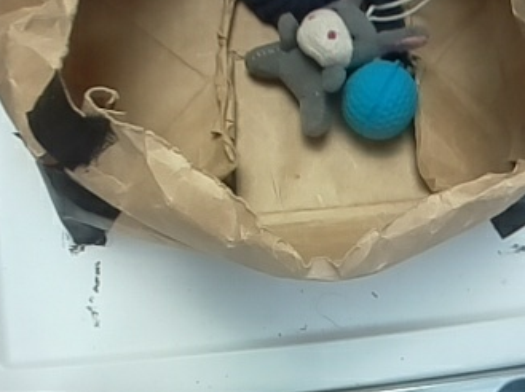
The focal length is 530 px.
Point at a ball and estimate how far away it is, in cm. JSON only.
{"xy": [380, 101], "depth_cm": 26.4}
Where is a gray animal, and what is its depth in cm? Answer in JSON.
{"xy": [319, 51], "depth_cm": 25.7}
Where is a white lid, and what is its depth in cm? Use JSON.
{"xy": [423, 301], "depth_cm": 28.8}
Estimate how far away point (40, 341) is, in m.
0.291
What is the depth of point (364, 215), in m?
0.285
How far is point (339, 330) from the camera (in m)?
0.288
